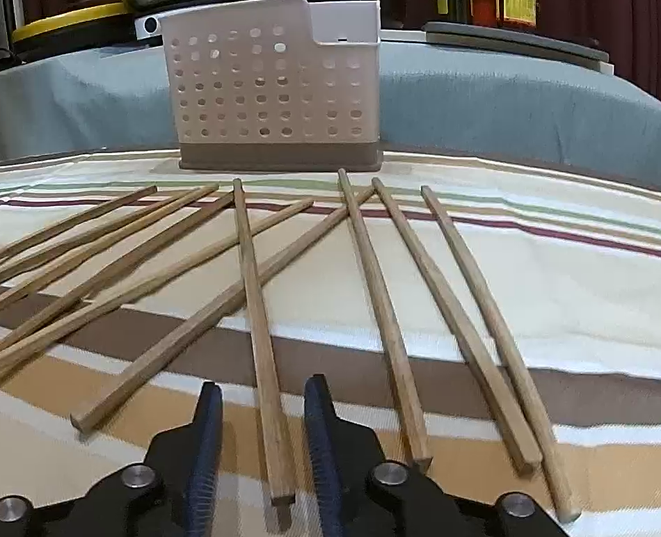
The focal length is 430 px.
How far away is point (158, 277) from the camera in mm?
199

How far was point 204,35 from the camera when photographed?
306 millimetres

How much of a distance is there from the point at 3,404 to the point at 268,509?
0.364ft

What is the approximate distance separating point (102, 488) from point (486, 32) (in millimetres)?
640

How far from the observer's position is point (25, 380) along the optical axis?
133 millimetres

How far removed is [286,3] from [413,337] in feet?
0.87

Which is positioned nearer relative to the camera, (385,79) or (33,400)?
(33,400)

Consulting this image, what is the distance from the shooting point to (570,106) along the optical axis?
459 mm

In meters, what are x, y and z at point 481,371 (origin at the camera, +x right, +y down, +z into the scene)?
(0.055, 0.035, 0.143)

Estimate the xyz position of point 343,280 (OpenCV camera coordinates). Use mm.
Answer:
(6, 6, 200)

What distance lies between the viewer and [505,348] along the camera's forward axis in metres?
0.15

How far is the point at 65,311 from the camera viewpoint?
0.581 feet

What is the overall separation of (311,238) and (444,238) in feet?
0.25

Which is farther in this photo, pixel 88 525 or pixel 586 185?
pixel 586 185

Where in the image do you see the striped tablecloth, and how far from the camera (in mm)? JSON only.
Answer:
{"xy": [570, 321], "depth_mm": 171}

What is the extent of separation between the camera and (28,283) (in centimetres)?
19.2

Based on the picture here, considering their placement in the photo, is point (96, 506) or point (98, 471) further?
point (98, 471)

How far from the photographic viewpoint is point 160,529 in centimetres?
6.1
